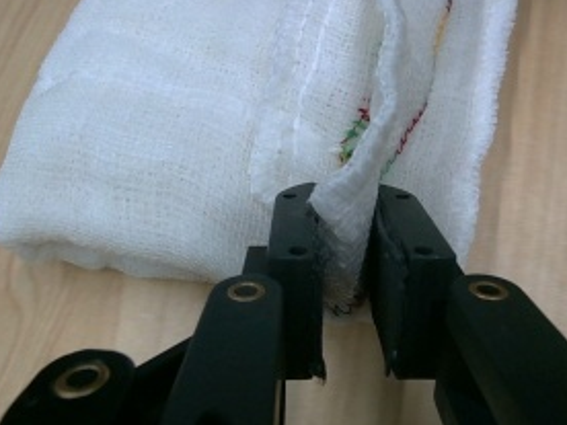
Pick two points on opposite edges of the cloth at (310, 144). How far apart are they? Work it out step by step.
Physical span ≈ 12.5 cm
Edge pixels: (11, 144), (487, 144)
Apparent span = 487 − 11 = 476 px
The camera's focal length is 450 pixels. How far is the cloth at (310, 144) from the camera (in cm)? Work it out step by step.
Distance = focal length × physical span ÷ apparent span = 450 × 12.5 ÷ 476 = 11.8 cm
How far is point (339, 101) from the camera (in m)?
0.115
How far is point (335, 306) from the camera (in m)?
0.100
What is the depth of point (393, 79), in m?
0.106
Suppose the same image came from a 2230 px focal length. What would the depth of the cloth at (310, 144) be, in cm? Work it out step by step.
Distance = focal length × physical span ÷ apparent span = 2230 × 12.5 ÷ 476 = 58.6 cm
